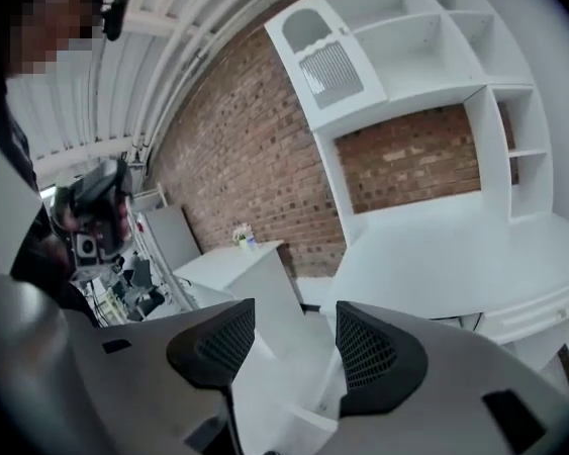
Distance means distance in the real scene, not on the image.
Question: Measure the straight-line distance from pixel x=316, y=275 to pixel x=282, y=229.
Answer: Around 0.49 metres.

Question: Measure the straight-line distance from pixel x=241, y=119 to pixel x=279, y=254.
Answer: Around 1.18 metres.

Question: Measure the straight-line distance from pixel x=172, y=118 to pixel x=290, y=259.
Answer: Around 2.28 metres.

Question: depth of pixel x=282, y=229
Answer: Around 1.24 metres.

Question: Give me the range from the camera to pixel x=316, y=275.
Answer: Around 1.24 metres.

Question: Estimate the camera's range to pixel x=279, y=254.
Answer: Around 1.37 metres.

